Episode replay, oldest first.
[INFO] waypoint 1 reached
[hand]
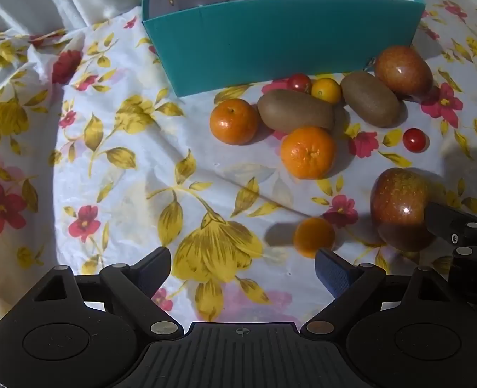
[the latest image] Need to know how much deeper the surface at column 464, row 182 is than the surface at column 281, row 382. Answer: Just about 167mm.
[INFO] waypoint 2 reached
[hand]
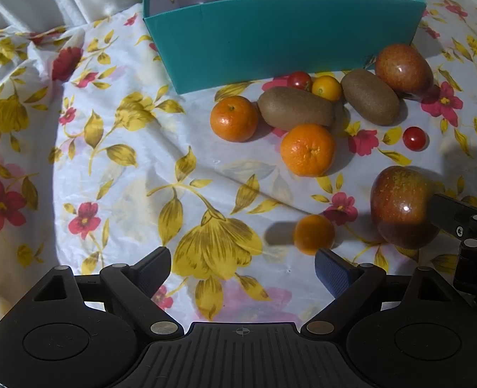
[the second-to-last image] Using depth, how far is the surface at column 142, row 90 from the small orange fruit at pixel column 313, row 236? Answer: approx 258mm
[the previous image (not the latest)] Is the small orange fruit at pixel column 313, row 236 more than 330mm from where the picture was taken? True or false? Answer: False.
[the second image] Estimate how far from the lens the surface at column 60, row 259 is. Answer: About 233mm.
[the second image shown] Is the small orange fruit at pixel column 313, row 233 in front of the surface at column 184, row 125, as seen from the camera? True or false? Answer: True.
